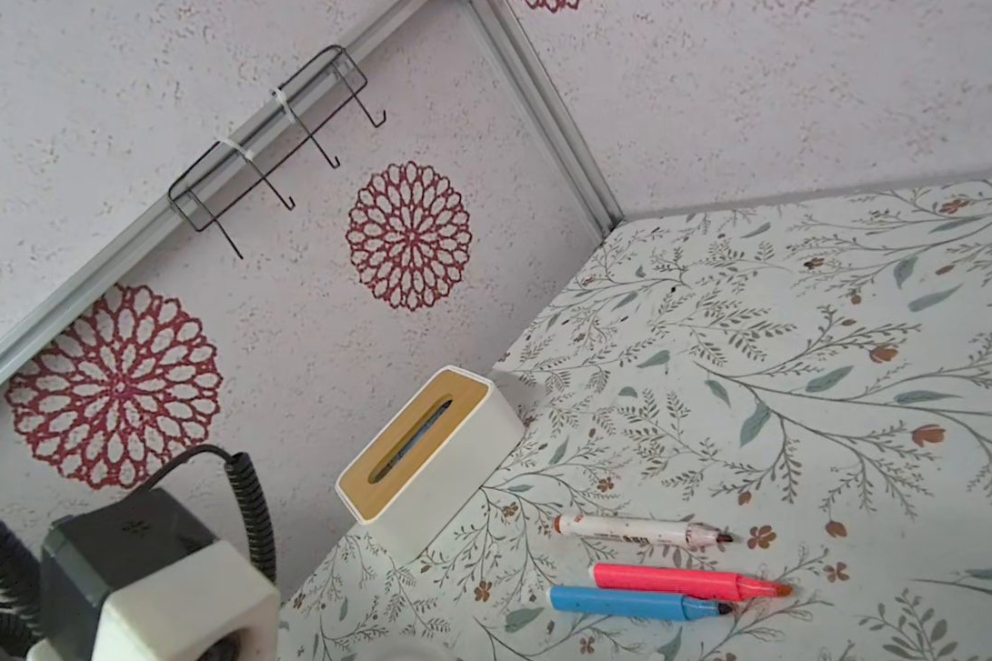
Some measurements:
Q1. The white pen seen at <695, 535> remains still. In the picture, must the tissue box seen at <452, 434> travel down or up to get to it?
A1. down

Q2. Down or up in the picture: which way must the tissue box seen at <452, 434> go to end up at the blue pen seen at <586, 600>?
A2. down

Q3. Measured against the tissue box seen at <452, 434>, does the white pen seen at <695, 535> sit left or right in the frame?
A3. right

